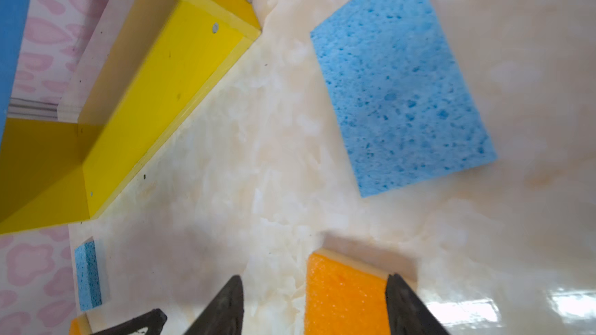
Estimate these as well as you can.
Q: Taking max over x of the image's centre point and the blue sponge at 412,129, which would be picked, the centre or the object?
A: the object
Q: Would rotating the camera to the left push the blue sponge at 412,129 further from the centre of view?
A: yes
